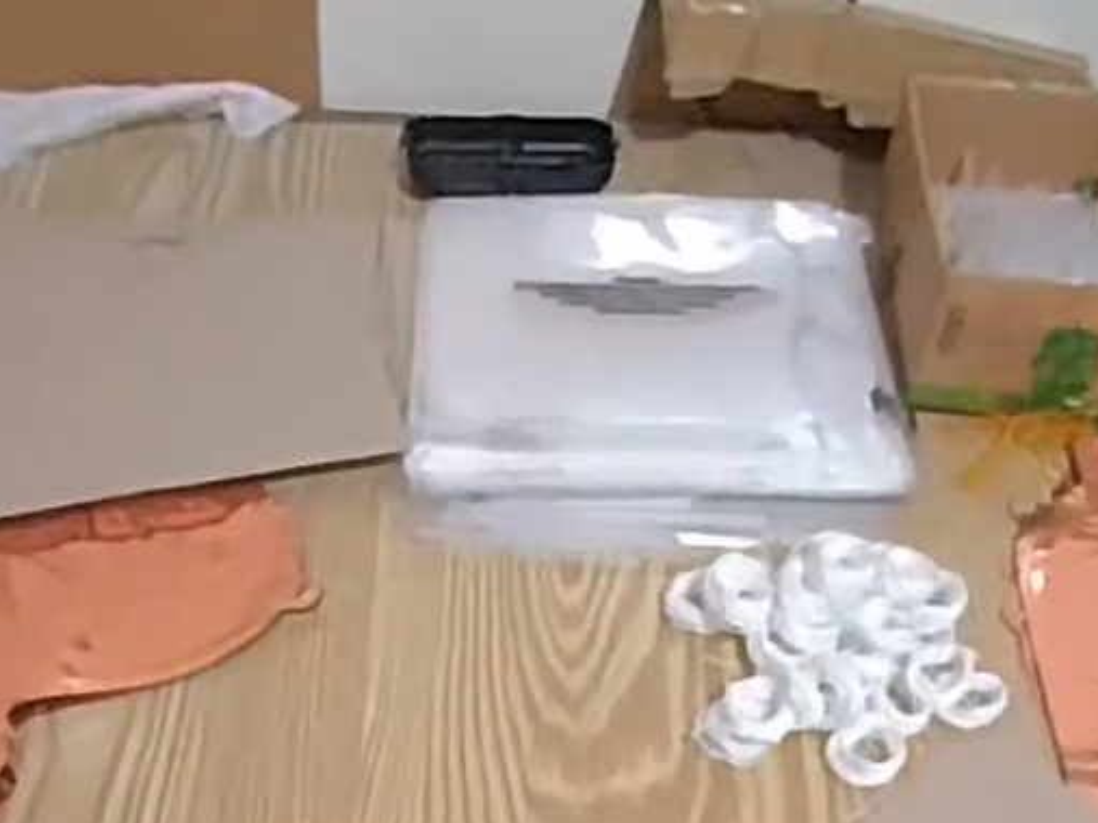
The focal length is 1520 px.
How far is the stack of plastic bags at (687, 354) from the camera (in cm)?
67.9
